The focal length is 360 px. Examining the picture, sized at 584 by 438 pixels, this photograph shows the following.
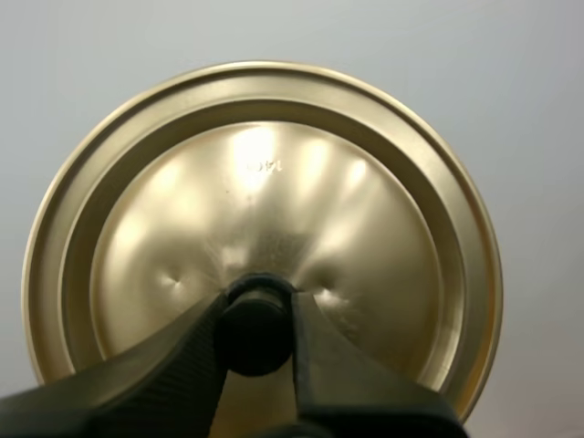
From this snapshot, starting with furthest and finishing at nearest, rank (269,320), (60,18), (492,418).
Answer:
(492,418)
(60,18)
(269,320)

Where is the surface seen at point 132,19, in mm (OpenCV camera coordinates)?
(-126, -151, 267)

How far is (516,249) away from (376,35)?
0.799ft

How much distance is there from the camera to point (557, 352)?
39.7 cm

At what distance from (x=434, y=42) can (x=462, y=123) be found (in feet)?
0.229

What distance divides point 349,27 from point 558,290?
33.6 cm

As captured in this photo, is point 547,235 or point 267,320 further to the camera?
point 547,235

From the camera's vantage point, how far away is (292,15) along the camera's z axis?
26.9 centimetres

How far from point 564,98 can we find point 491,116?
0.204ft

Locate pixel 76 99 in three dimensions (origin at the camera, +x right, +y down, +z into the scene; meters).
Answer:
(-0.181, -0.097, 0.286)

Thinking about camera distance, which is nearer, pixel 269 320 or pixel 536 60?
pixel 269 320

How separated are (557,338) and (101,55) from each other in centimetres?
52.6

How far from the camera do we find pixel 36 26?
266 mm

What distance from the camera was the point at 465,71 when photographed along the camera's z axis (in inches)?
11.25

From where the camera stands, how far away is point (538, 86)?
0.954 ft

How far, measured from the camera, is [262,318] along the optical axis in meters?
0.106

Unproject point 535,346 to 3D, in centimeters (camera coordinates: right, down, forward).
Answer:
(26.4, 14.3, 39.2)

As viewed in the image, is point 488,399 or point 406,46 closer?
point 406,46

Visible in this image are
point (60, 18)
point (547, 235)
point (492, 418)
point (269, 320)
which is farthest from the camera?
point (492, 418)

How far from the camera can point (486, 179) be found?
318 mm

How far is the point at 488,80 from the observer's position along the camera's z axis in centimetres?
28.8

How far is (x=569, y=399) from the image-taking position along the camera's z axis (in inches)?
16.66

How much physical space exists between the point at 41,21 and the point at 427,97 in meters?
0.305
